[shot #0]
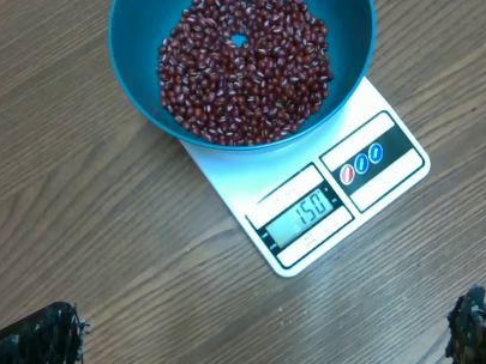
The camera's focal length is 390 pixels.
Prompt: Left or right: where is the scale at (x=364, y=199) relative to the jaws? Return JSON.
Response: {"result": "right"}

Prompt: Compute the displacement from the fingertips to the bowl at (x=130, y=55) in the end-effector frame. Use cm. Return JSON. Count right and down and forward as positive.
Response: {"right_cm": -9.3, "down_cm": -3.8, "forward_cm": 20.1}

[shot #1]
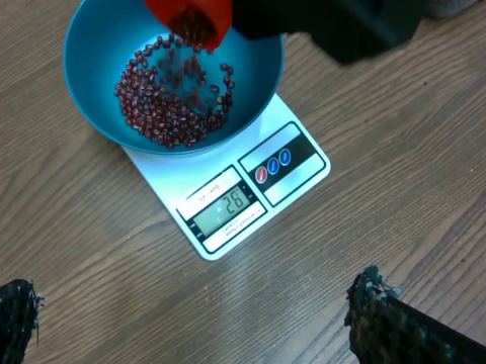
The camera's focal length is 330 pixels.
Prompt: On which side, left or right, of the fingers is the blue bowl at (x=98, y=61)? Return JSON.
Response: {"result": "left"}

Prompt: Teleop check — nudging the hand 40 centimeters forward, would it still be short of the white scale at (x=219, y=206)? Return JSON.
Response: {"result": false}

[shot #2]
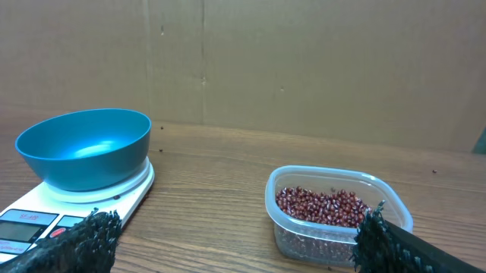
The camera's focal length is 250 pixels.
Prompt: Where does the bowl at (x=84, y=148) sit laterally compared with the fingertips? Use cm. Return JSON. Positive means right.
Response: {"right_cm": -26.4}

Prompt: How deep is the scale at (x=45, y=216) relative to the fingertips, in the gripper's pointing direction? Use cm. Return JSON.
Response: {"result_cm": 16.2}

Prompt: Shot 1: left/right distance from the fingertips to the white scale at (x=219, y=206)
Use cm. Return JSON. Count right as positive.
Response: {"right_cm": 2.3}

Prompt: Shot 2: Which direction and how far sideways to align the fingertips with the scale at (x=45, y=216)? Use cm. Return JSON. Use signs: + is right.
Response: {"right_cm": -24.6}

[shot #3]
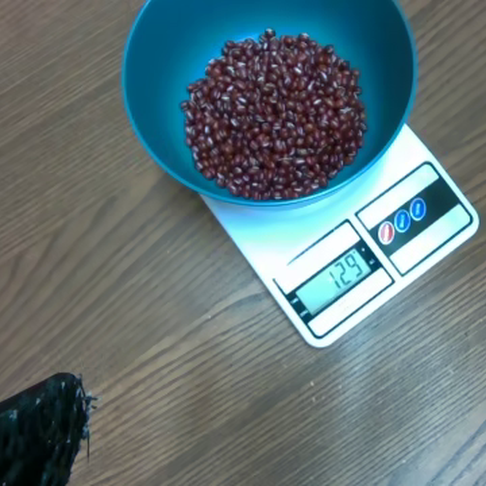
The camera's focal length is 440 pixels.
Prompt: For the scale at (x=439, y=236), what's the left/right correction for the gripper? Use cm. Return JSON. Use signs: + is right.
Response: {"right_cm": 10.0}

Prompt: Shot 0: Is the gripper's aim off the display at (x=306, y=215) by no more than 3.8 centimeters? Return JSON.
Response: {"result": false}

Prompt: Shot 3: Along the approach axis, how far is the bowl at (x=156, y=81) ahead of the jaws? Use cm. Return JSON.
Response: {"result_cm": 22.2}

